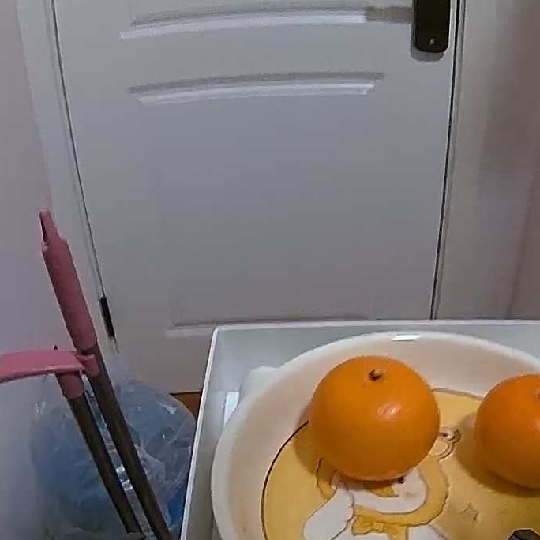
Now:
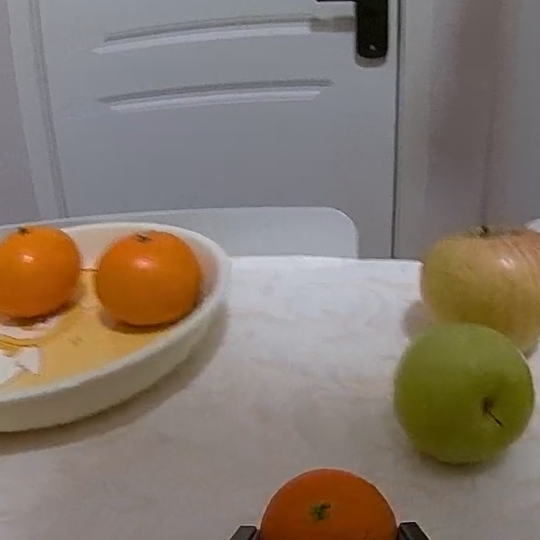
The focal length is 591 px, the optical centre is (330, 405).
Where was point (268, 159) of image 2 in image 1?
[316, 154]
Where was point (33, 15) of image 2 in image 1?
out of view
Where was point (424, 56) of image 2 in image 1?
[482, 51]
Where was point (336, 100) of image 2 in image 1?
[390, 94]
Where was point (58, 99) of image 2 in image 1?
[77, 88]
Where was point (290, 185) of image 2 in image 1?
[337, 182]
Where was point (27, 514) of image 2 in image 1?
out of view
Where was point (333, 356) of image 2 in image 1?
out of view
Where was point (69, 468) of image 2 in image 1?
out of view
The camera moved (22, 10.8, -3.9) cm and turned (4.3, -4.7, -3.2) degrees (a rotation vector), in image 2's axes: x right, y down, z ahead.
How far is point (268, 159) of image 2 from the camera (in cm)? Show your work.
In image 1: (316, 154)
Lens distortion: too large to triangulate
Depth by eye ≈ 117.3 cm
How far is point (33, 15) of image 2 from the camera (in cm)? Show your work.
In image 1: out of view, so can't triangulate
Depth by eye ≈ 94.7 cm
